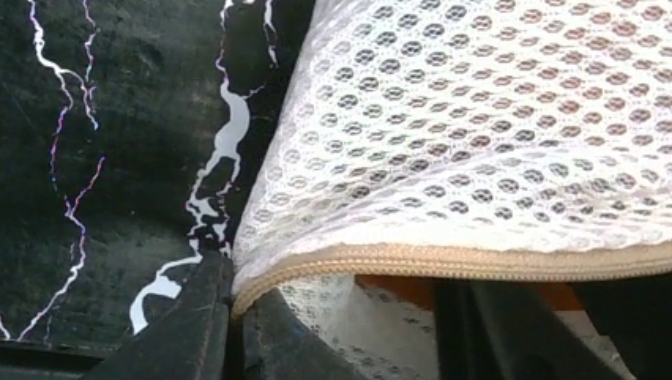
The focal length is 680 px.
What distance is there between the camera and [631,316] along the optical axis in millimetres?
166

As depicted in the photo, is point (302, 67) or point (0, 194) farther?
point (0, 194)

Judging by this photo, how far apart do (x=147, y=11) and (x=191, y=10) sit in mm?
12

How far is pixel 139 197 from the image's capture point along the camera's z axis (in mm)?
194

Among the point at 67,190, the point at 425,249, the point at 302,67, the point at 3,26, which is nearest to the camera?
the point at 425,249

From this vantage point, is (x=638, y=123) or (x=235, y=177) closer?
(x=638, y=123)

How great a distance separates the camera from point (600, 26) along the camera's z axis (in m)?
0.126

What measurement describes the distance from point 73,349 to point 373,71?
138 millimetres

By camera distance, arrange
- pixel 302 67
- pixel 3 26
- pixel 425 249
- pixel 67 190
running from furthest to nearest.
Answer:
pixel 67 190, pixel 3 26, pixel 302 67, pixel 425 249

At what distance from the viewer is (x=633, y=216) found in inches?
4.91

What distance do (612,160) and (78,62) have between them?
0.425ft

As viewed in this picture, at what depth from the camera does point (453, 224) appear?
0.116m

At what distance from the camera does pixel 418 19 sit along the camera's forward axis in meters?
0.128

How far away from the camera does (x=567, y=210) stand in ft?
0.400

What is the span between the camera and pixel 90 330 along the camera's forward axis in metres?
0.204

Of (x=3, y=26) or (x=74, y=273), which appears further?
(x=74, y=273)

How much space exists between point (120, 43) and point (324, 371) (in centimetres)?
12.3

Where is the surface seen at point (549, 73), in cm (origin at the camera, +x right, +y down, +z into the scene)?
(3.7, -2.1, 12.6)

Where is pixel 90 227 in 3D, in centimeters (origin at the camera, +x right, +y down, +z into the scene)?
(-7.2, 1.1, 19.2)

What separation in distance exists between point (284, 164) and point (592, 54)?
5.8cm

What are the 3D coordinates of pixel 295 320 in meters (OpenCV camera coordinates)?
(-0.007, 0.020, 0.107)

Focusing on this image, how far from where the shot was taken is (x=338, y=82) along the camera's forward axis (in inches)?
5.08
